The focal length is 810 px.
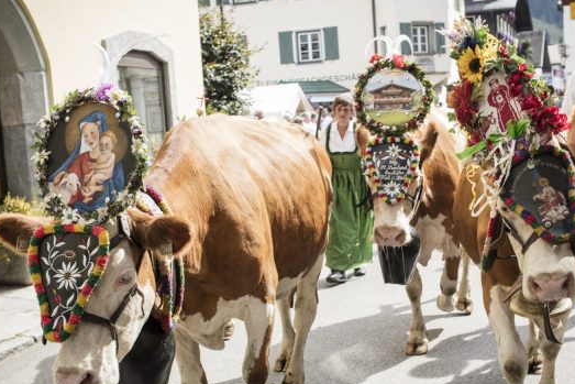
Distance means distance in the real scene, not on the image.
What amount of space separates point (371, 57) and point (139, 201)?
3025 millimetres

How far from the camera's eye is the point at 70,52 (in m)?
10.1

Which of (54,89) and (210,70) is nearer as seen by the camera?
(54,89)

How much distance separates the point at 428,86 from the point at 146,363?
10.3 feet

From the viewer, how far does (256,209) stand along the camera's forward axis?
4.16 m

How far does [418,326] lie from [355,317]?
118 centimetres

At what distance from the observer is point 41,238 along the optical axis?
308 cm

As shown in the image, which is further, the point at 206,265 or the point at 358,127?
the point at 358,127

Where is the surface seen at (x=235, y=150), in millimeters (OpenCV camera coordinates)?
(-288, -232, 4510)

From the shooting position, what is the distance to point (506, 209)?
3.66 metres

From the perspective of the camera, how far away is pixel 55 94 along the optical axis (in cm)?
970

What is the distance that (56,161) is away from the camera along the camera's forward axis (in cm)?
334

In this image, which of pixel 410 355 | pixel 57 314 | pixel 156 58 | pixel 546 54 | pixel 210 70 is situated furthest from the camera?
pixel 546 54

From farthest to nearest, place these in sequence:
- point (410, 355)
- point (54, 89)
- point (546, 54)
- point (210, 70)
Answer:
1. point (546, 54)
2. point (210, 70)
3. point (54, 89)
4. point (410, 355)

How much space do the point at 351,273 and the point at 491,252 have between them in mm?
5322

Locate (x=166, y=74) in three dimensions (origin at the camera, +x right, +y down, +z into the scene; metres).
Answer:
(-1.92, -1.87, 12.92)

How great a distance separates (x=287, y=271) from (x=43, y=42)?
5.92m

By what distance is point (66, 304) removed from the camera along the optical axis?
298 centimetres

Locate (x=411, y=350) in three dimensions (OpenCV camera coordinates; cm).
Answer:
(90, 114, 580)

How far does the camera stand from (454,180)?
247 inches

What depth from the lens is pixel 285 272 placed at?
480 centimetres

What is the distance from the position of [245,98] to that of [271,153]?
38.4 feet
